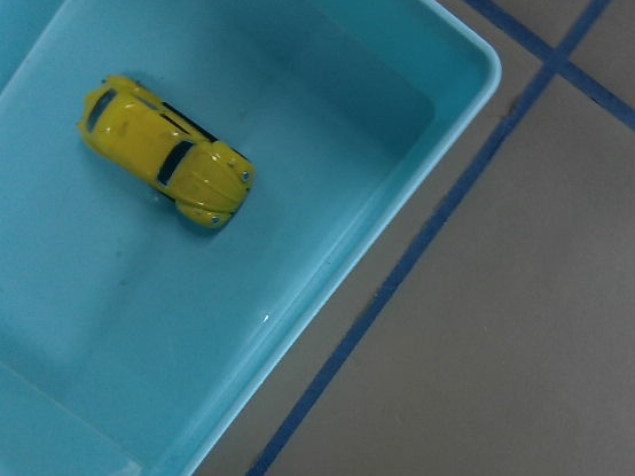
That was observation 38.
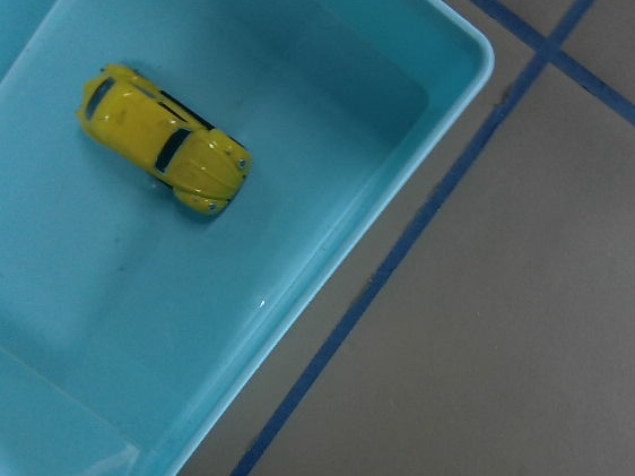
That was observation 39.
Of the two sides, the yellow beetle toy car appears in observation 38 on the left.
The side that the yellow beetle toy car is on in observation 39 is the left.
